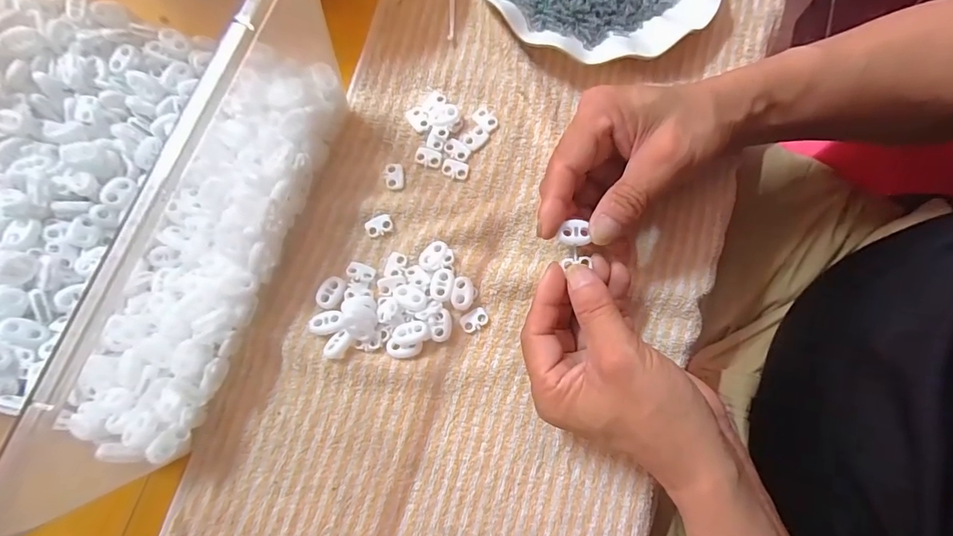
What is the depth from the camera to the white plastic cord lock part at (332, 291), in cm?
30.1
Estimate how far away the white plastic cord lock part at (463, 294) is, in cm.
30.1
